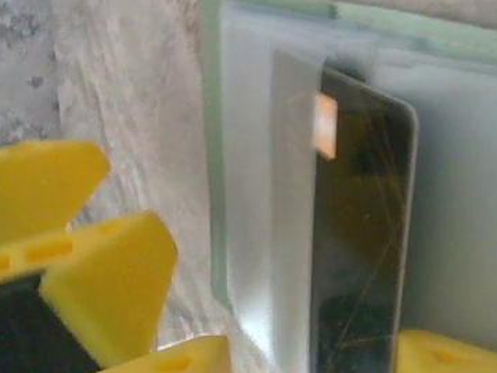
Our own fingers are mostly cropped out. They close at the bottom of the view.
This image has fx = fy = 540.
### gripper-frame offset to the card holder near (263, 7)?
Measured from the fingertips in the gripper frame, the card holder near (263, 7) lies 0.5 in left, 1.8 in up and 2.9 in forward.

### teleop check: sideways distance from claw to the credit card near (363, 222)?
Seen from the wrist camera, the credit card near (363, 222) is offset from the fingertips by 0.4 in right.

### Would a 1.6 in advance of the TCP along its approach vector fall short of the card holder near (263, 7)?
Yes.

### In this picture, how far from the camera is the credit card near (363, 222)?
Along the camera's viewing axis, the credit card near (363, 222) is 4.1 in out.

